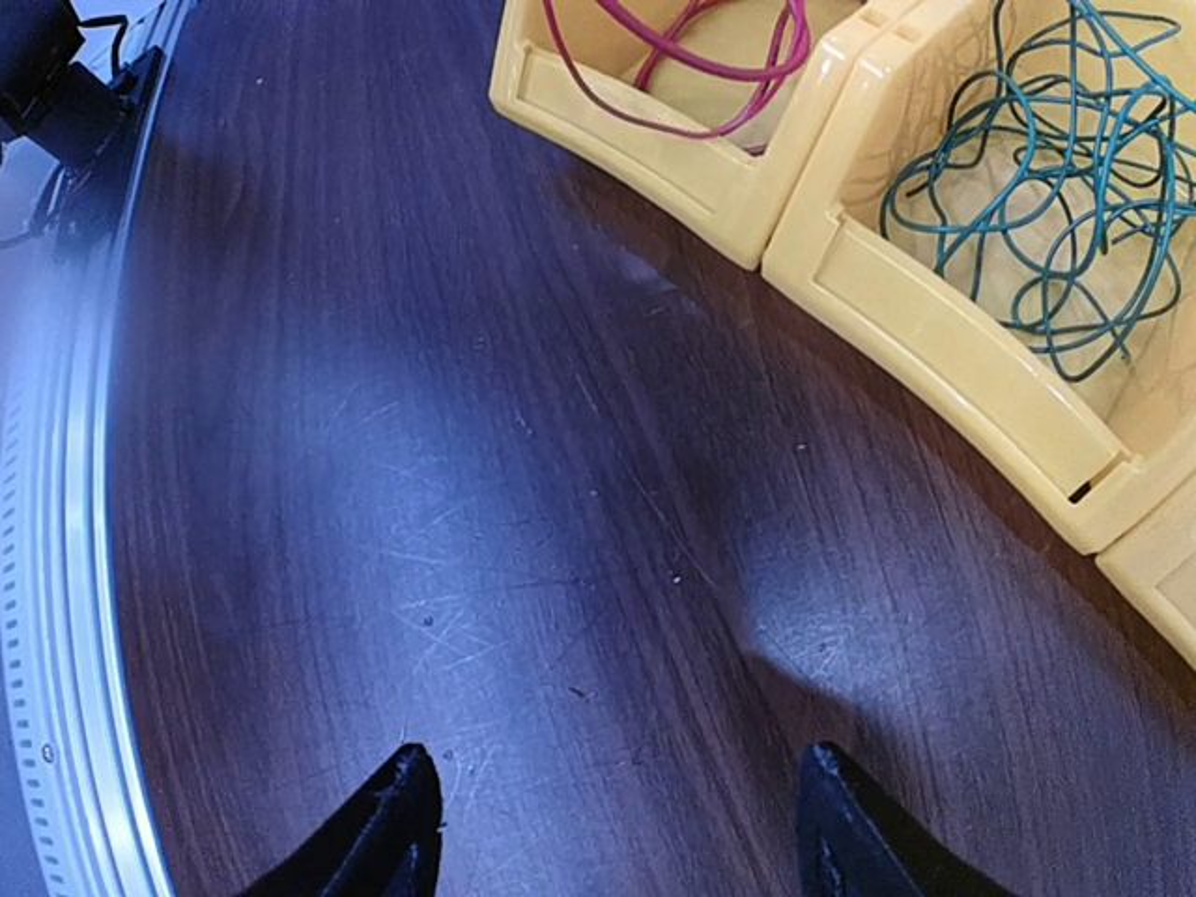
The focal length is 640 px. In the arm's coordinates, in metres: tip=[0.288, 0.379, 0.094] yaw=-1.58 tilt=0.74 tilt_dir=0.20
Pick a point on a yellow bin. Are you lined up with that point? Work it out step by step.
Yellow bin: at (724, 191)
Going straight down, the gripper lands at: (671, 722)
Offset right in the picture: about 0.026 m
Offset up in the picture: about 0.138 m
Picture right, in the arm's axes = (cos(yaw), sin(yaw)) = (cos(-1.58), sin(-1.58)) = (-0.009, -1.000)
Picture up, in the arm's axes = (-sin(yaw), cos(yaw)) = (1.000, -0.009)
Move = offset right * picture right + offset up * picture up = 0.026 * (-0.009, -1.000) + 0.138 * (1.000, -0.009) = (0.138, -0.027) m
New position = tip + move = (0.288, 0.379) + (0.138, -0.027) = (0.426, 0.352) m
Distance to move = sqrt(0.138^2 + (-0.027)^2) = 0.141 m
Lined up (within 0.02 m)? 0.141 >= 0.02, so no
